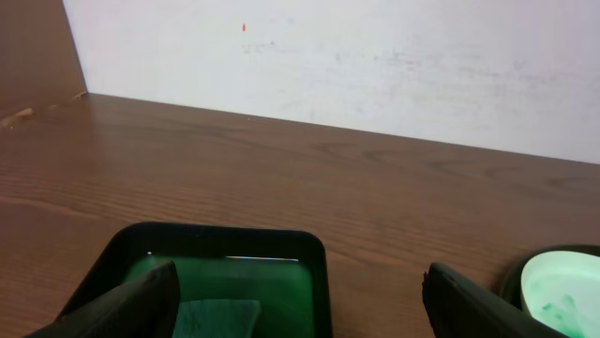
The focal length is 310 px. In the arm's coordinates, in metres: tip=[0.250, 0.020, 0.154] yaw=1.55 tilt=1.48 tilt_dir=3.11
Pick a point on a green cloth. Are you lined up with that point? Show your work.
Green cloth: at (220, 317)
Going straight down, the gripper lands: below the image
Error right in the image ≈ -0.045 m
Error up in the image ≈ 0.069 m
Image right, in the arm's axes = (cos(yaw), sin(yaw)) = (cos(1.55), sin(1.55)) = (0.021, 1.000)
Image up, in the arm's axes = (-sin(yaw), cos(yaw)) = (-1.000, 0.021)
Move = error right × image right + error up × image up = -0.045 × (0.021, 1.000) + 0.069 × (-1.000, 0.021) = (-0.070, -0.044) m
Goal = tip + move = (0.250, 0.020) + (-0.070, -0.044) = (0.180, -0.024) m
Length of the move = √((-0.070)² + (-0.044)²) = 0.083 m
Lined up (within 0.02 m)? 0.083 ≥ 0.02, so no
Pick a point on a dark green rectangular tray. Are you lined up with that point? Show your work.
Dark green rectangular tray: at (226, 246)
Going straight down, the gripper lands: below the image
Error right in the image ≈ -0.058 m
Error up in the image ≈ 0.147 m
Image right, in the arm's axes = (cos(yaw), sin(yaw)) = (cos(1.55), sin(1.55)) = (0.021, 1.000)
Image up, in the arm's axes = (-sin(yaw), cos(yaw)) = (-1.000, 0.021)
Move = error right × image right + error up × image up = -0.058 × (0.021, 1.000) + 0.147 × (-1.000, 0.021) = (-0.148, -0.055) m
Goal = tip + move = (0.250, 0.020) + (-0.148, -0.055) = (0.102, -0.035) m
Length of the move = √((-0.148)² + (-0.055)²) = 0.158 m
Lined up (within 0.02 m)? 0.158 ≥ 0.02, so no
